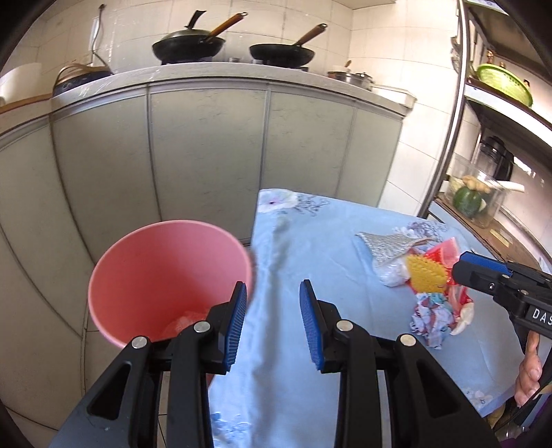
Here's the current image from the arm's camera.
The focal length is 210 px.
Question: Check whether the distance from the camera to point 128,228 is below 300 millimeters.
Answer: nope

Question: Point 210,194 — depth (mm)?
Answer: 756 millimeters

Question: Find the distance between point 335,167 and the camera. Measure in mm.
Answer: 903 millimeters

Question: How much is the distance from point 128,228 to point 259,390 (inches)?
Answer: 31 inches

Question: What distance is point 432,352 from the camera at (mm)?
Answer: 180 millimeters

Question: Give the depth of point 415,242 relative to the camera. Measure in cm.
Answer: 23 centimeters

